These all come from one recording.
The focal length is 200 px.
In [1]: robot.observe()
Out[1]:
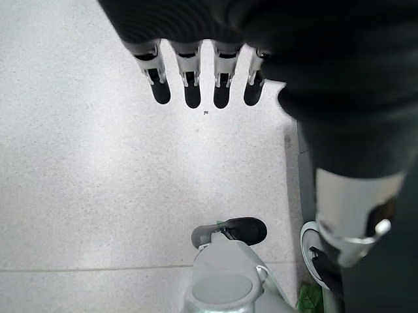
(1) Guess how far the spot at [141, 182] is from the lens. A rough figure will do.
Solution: 0.53 meters
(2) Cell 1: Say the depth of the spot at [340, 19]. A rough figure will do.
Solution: 0.04 meters
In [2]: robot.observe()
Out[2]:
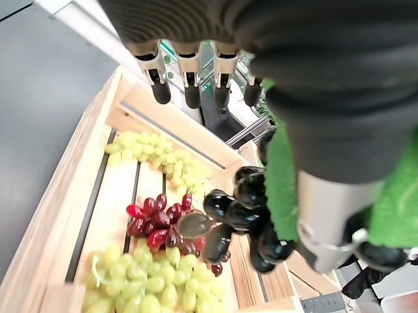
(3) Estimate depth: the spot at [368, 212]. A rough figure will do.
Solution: 0.07 meters
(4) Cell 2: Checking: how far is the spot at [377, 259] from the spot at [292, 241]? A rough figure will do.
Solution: 0.04 meters
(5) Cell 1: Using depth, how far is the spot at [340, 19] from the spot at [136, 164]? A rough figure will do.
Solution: 0.55 meters
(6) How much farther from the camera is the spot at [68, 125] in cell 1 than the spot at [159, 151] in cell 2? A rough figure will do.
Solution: 0.10 meters
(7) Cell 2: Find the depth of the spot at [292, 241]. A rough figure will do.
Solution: 0.11 meters
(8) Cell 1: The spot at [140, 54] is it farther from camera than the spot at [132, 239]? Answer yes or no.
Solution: no
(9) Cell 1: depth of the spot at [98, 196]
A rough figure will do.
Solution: 0.51 meters
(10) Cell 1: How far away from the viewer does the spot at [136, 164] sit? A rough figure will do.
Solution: 0.54 meters
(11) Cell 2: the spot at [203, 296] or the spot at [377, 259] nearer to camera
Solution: the spot at [377, 259]
